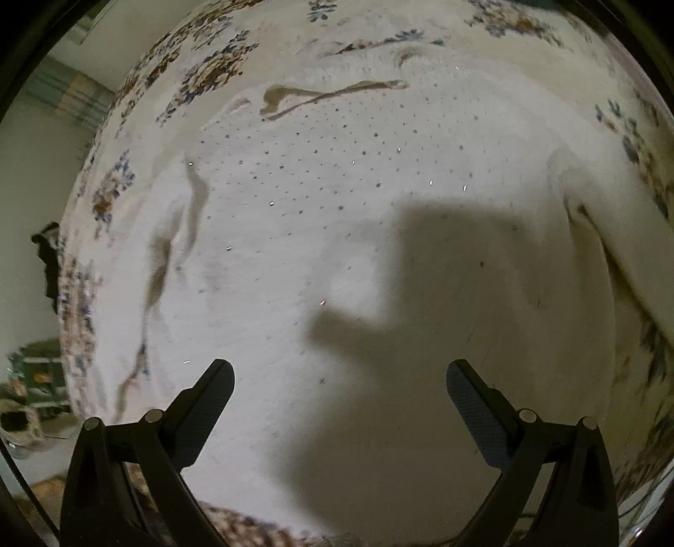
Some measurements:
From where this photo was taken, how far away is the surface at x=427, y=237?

16.9 cm

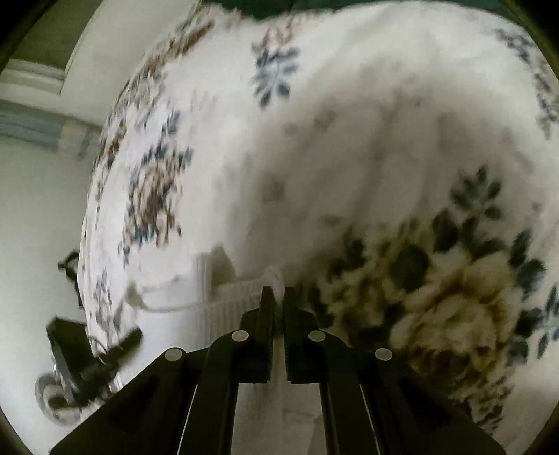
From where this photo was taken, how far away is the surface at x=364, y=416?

4.0 cm

